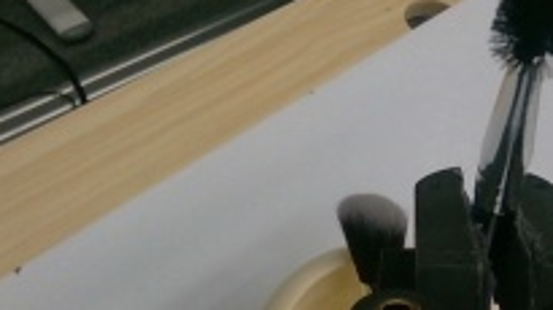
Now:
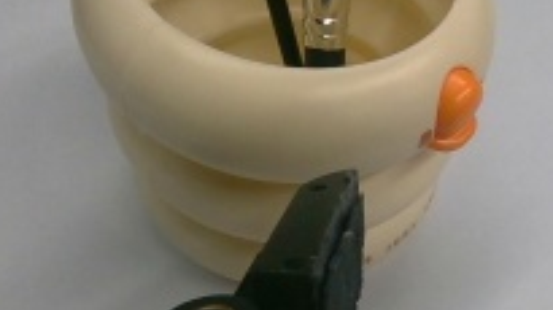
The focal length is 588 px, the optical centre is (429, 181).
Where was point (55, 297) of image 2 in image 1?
out of view
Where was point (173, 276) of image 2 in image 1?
out of view
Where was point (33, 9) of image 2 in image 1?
[157, 288]
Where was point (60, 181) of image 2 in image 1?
out of view
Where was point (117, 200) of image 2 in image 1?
out of view
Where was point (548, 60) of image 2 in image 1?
out of view
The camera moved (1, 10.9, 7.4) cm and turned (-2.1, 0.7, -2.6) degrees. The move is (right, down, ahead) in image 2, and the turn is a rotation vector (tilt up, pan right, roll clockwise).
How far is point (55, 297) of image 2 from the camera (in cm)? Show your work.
Same point in image 1: out of view, so can't triangulate
Estimated depth ≈ 18.1 cm
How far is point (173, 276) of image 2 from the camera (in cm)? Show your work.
Same point in image 1: out of view, so can't triangulate
Estimated depth ≈ 19.2 cm
